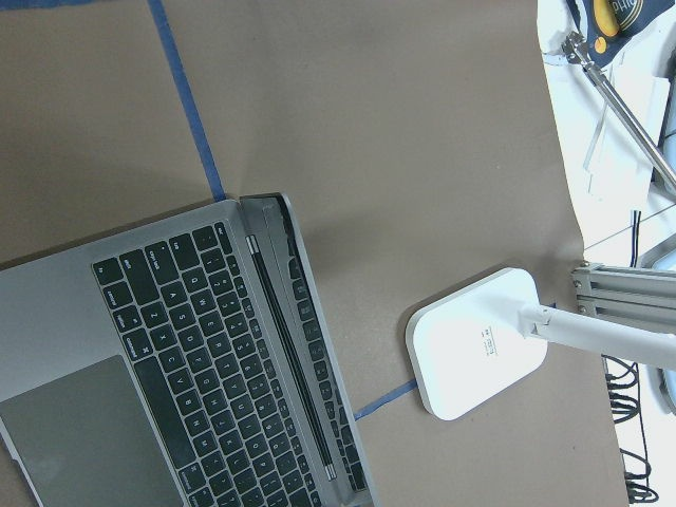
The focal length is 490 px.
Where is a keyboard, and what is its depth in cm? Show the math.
Position in the image: (174, 293)
Edges: (149, 405), (271, 360)
Span in the image = sqrt((271 - 149)^2 + (405 - 360)^2) = 130 px
True span ≈ 10.2 cm
Depth = focal length * true span / span in the image = 490 * 10.2 / 130 = 38.4 cm
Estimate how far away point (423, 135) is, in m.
0.495
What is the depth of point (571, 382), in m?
0.609
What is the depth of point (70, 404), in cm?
36.0
